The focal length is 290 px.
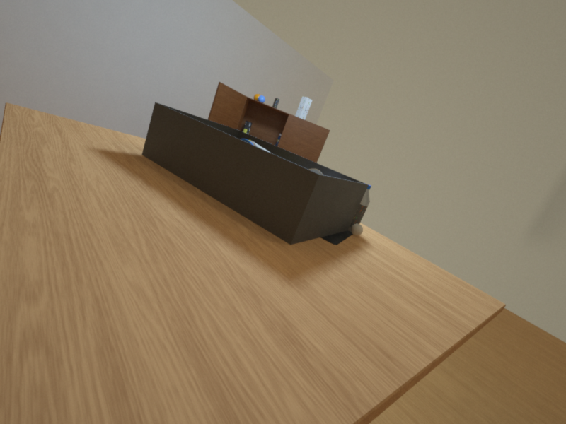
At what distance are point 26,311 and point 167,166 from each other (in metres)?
0.662

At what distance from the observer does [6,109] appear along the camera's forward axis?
2.756 feet

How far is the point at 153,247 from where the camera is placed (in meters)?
0.432

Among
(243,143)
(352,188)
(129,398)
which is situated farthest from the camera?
(352,188)

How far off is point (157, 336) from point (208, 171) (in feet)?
1.823

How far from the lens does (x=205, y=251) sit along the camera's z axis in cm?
47.9

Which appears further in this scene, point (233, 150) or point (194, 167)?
point (194, 167)

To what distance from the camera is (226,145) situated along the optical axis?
74.7 centimetres

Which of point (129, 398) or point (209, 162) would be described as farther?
point (209, 162)

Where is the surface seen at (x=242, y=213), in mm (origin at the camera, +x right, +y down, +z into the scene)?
(-102, 4, 725)

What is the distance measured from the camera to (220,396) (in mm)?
247

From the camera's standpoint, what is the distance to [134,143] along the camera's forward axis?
1.046 meters

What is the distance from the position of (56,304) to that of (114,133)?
98.7 centimetres

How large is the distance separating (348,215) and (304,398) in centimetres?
69.7

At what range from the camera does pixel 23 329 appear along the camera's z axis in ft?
0.781

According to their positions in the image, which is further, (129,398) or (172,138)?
(172,138)

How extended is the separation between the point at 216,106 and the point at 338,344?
226.0cm

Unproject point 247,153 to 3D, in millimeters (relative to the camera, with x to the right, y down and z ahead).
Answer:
(-86, -143, 711)

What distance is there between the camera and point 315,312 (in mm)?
429

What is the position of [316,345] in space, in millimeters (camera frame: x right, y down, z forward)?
(42, 165, 359)

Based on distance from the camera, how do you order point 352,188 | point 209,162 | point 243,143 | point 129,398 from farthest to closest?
1. point 352,188
2. point 209,162
3. point 243,143
4. point 129,398

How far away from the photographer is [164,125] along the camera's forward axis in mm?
868

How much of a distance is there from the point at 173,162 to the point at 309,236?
17.94 inches
